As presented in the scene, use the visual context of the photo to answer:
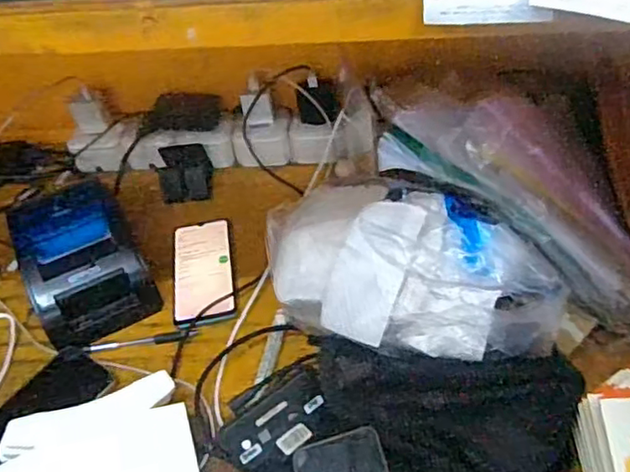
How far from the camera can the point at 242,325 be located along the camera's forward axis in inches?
27.83

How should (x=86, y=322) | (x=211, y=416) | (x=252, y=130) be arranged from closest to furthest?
(x=211, y=416) → (x=86, y=322) → (x=252, y=130)

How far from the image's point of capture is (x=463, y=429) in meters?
0.56

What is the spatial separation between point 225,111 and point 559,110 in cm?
46.3

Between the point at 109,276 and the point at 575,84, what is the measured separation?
0.56 metres

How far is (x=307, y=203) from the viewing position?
67.8 cm

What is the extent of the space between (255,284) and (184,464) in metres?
0.23

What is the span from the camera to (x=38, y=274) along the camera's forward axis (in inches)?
27.45

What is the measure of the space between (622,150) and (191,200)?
21.47 inches

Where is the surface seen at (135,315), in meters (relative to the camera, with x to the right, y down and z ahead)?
(-0.205, 0.091, 0.720)

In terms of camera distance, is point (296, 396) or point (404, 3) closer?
point (404, 3)

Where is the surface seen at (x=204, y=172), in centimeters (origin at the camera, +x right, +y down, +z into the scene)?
(-15.4, -8.8, 87.9)

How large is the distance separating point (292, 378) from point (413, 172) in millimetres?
235

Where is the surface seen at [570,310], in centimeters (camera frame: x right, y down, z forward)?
(26.4, 7.8, 64.4)

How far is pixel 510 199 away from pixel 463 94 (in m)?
0.23

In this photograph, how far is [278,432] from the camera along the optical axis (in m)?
0.58

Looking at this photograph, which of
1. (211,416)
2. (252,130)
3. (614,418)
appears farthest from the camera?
(252,130)

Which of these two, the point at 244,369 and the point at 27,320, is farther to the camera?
the point at 27,320

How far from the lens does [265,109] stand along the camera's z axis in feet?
2.92

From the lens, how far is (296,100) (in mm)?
879

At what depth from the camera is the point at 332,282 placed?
58.3 cm

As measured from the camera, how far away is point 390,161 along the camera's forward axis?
63.8cm

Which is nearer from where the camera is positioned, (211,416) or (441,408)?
(441,408)
